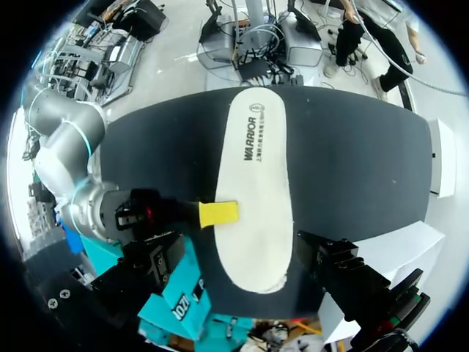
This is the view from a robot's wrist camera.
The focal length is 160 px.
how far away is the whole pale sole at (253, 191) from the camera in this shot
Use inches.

6.2in from the camera.

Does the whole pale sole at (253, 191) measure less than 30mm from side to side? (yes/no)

No.

